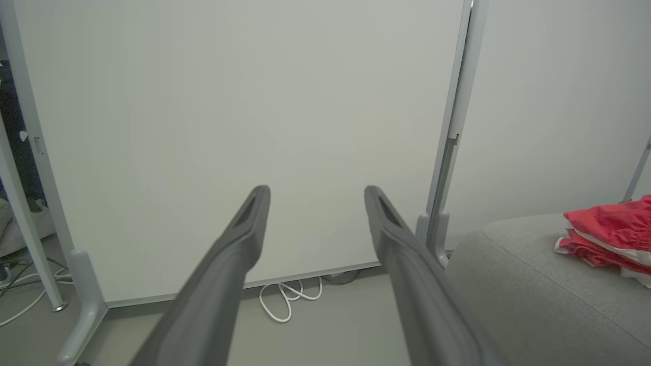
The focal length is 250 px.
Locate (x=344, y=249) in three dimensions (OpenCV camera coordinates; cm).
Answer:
(5.7, 23.5, 78.0)

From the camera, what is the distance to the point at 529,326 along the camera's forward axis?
39.9 centimetres

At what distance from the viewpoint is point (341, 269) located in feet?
2.629

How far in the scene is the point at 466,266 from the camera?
54.7cm

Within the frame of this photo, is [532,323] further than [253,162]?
No

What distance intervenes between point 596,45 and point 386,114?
30.99 inches

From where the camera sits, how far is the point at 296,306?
74.5 cm

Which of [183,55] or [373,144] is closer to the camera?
[183,55]

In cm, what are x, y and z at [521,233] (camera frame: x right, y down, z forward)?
(40.5, 12.2, 50.8)

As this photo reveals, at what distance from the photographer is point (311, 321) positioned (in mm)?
696

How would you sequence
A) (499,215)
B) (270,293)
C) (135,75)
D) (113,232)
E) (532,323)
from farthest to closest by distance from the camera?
(499,215), (270,293), (113,232), (135,75), (532,323)

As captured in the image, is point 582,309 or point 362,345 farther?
point 362,345

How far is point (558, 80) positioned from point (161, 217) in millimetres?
1241

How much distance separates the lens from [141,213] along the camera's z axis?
582 mm

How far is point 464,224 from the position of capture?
0.898m

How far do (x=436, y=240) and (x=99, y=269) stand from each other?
3.256ft

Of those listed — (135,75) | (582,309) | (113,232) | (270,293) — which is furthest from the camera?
(270,293)

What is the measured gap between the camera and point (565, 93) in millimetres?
808

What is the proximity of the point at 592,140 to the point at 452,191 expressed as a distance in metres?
0.652

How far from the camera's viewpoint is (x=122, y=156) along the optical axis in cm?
53.3

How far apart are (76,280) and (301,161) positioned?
623 millimetres

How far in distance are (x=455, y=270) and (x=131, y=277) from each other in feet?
2.645

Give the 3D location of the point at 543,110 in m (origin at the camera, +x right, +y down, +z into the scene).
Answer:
(0.725, -0.215, 0.808)
